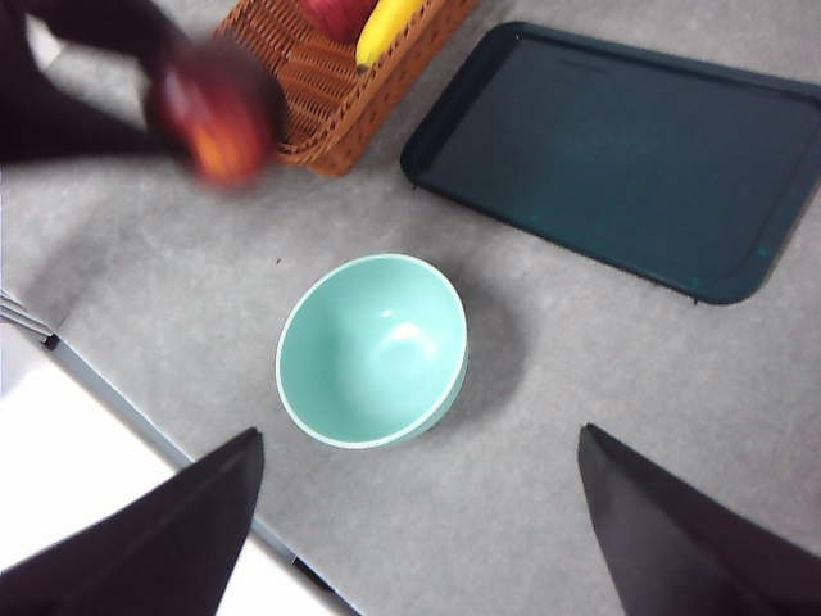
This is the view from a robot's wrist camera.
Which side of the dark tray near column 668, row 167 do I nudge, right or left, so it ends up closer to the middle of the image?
Right
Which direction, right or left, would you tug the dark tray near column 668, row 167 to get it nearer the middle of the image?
Left
